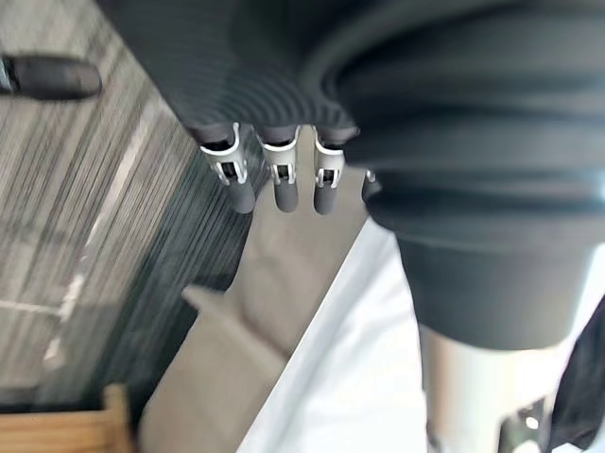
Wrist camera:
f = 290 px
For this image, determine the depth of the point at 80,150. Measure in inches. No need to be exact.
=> The camera is 19 in from the point at 80,150.
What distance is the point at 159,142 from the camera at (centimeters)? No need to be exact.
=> About 55 cm from the camera.
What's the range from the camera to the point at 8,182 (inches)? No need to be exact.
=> It's roughly 18 in from the lens.
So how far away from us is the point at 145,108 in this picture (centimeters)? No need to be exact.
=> Roughly 52 cm from the viewpoint.
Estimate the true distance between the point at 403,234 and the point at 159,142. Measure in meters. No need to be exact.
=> Close to 0.60 m.
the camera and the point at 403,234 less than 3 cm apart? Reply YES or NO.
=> NO
